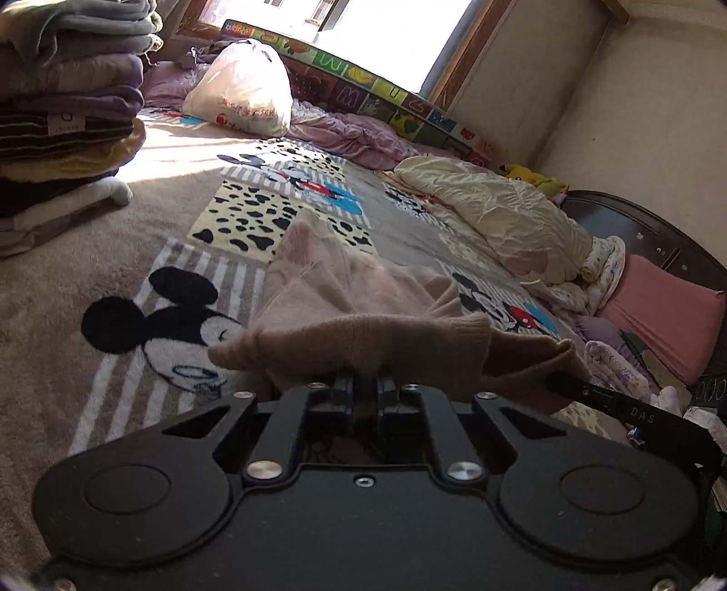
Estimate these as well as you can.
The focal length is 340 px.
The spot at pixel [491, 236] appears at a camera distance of 1.046 meters.
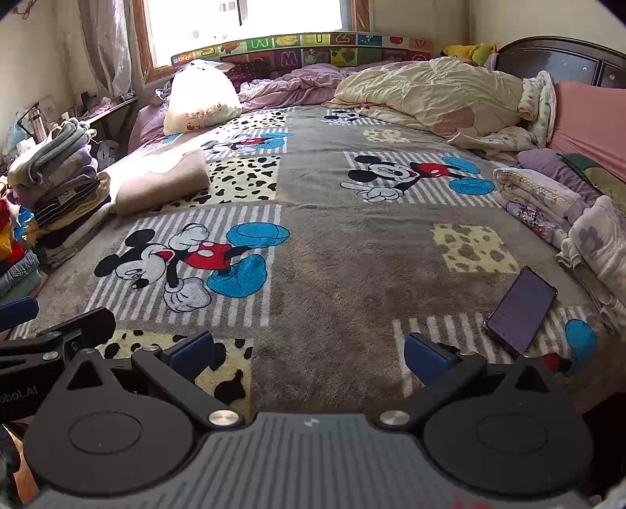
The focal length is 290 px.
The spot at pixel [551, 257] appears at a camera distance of 0.406 meters.
